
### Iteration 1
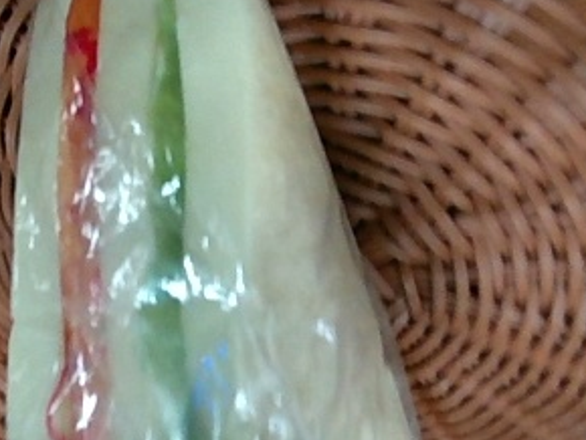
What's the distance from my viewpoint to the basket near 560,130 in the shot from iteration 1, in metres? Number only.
0.164

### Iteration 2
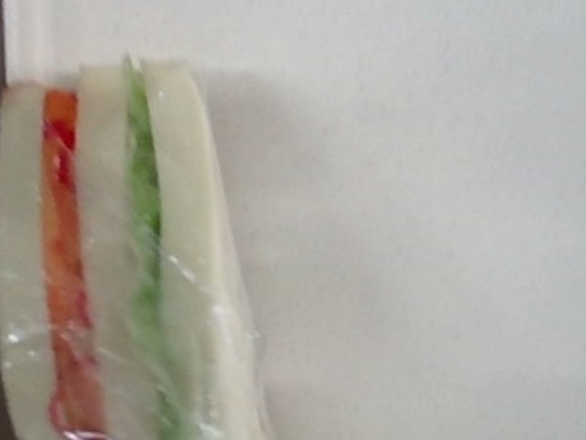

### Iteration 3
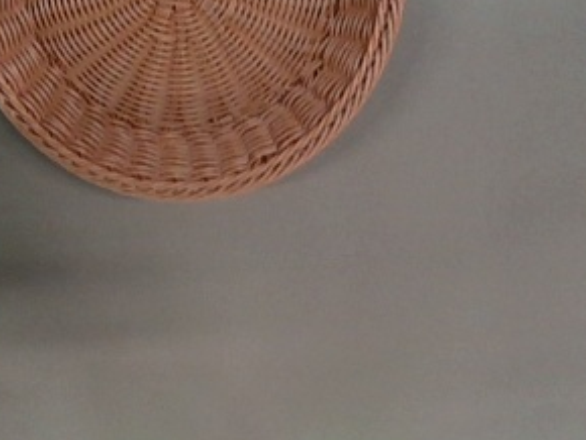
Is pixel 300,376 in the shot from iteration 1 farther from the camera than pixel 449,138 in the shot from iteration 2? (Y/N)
N
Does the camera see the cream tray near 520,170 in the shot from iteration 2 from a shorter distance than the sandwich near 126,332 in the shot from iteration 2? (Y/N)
N
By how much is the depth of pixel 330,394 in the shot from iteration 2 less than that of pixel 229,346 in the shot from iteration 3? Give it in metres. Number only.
0.434
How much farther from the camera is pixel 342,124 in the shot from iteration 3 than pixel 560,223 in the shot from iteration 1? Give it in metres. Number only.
0.373
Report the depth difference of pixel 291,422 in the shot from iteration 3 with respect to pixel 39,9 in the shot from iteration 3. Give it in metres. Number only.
0.149
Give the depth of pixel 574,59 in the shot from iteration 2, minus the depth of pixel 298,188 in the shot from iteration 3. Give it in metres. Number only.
-0.403
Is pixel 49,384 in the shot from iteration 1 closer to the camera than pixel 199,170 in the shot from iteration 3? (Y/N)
Y
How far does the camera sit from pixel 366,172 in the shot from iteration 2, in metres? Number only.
0.218
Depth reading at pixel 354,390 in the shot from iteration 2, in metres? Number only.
0.232
